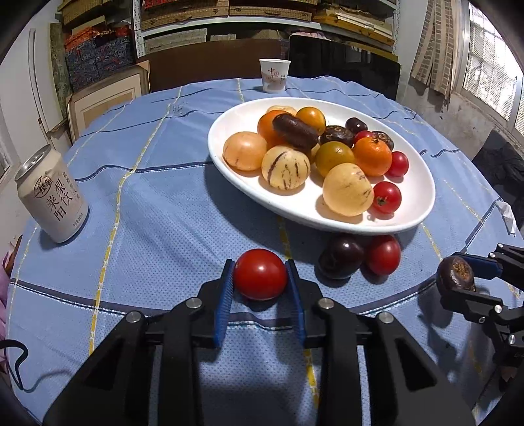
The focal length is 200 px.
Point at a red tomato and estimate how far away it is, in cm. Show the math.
Pixel: (259, 274)
Edge pixels: (233, 274), (286, 274)
Span in pixels = 286 − 233 = 53 px
True span ≈ 2.9 cm
Depth = focal length × true span / span in pixels = 200 × 2.9 / 53 = 10.9 cm
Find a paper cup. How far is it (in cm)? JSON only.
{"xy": [273, 70], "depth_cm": 36.0}
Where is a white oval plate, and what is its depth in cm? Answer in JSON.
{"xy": [308, 203], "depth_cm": 16.3}
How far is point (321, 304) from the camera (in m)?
0.075
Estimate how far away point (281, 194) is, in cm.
16.8
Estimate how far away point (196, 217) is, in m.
0.163
